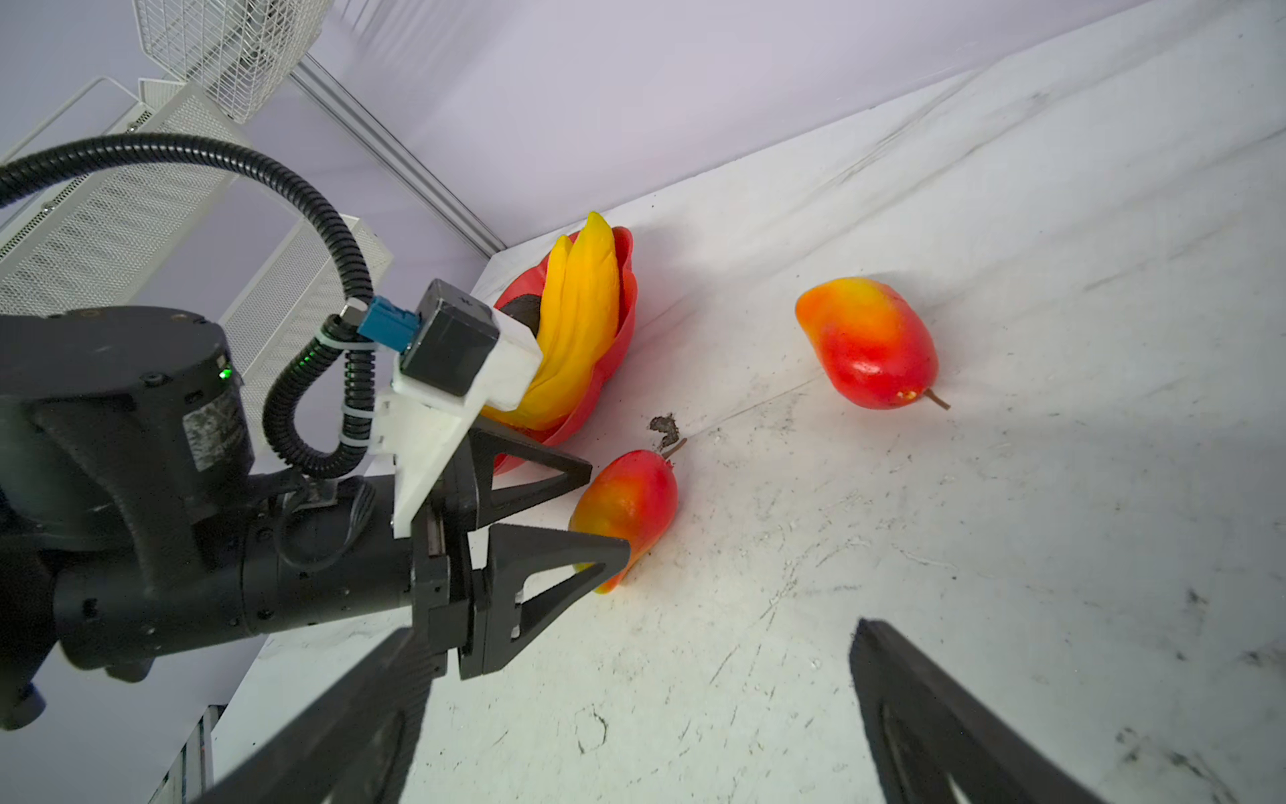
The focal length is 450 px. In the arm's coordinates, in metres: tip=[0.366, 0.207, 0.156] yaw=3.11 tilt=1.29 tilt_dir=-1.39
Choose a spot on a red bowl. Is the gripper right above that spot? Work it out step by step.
Red bowl: at (529, 283)
Spot straight below the gripper: (844, 732)
Offset right in the image ≈ -0.196 m
Offset up in the image ≈ 0.387 m
Image right, in the arm's axes = (cos(yaw), sin(yaw)) = (cos(3.11), sin(3.11)) = (-1.000, 0.032)
Image up, in the arm's axes = (-sin(yaw), cos(yaw)) = (-0.032, -1.000)
Move = offset right * image right + offset up * image up = -0.196 * (-1.000, 0.032) + 0.387 * (-0.032, -1.000) = (0.184, -0.393) m
New position = tip + move = (0.366, 0.207) + (0.184, -0.393) = (0.550, -0.186) m
Length of the move = sqrt(0.184^2 + (-0.393)^2) = 0.434 m
Lined up (within 0.02 m)? 0.434 >= 0.02, so no
